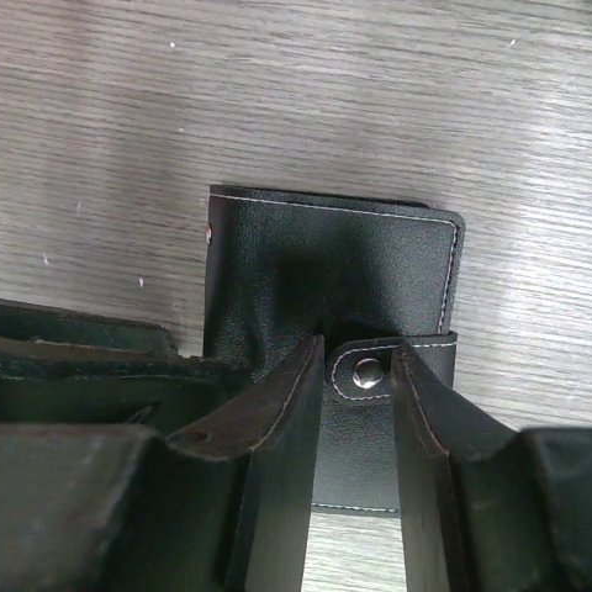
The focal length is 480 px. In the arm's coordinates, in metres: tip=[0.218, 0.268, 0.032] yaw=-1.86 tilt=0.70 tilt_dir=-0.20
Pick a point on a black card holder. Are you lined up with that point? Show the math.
Black card holder: pixel (358, 271)
Where the gripper would land if lowered straight down: (355, 353)
Offset right in the image ≈ 0.001 m
Offset up in the image ≈ 0.025 m
Image right, in the arm's axes = (cos(yaw), sin(yaw)) = (cos(-1.86), sin(-1.86)) = (-0.285, -0.958)
Image up, in the arm's axes = (-sin(yaw), cos(yaw)) = (0.958, -0.285)
Move = offset right * image right + offset up * image up = 0.001 * (-0.285, -0.958) + 0.025 * (0.958, -0.285) = (0.024, -0.008) m
Target = tip + move = (0.218, 0.268) + (0.024, -0.008) = (0.242, 0.260) m
Distance to move = sqrt(0.024^2 + (-0.008)^2) = 0.025 m
Lined up (within 0.02 m)? 0.025 >= 0.02, so no
